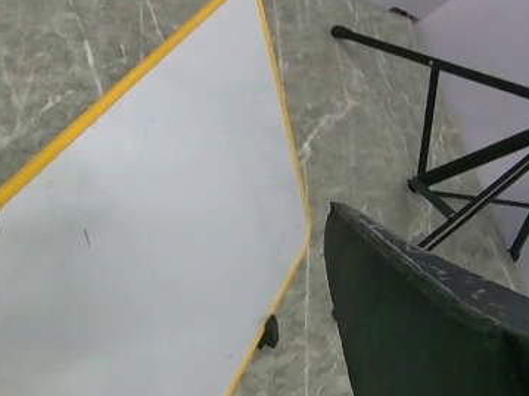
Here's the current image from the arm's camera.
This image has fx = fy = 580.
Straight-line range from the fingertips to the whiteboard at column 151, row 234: 21.6 centimeters.
